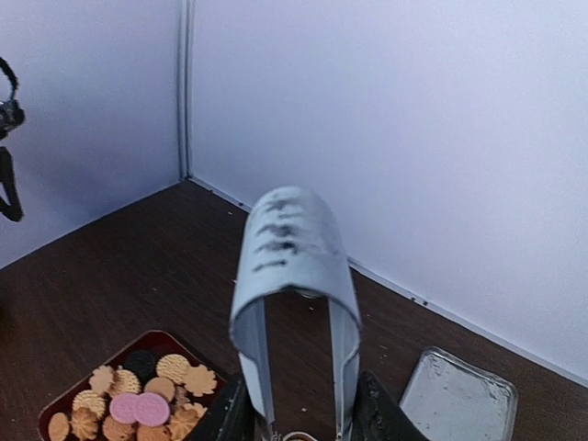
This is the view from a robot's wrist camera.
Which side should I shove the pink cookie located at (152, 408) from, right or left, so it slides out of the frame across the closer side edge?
Right.
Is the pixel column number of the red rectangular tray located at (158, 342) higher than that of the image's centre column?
No.
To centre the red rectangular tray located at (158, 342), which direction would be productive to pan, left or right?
Left.
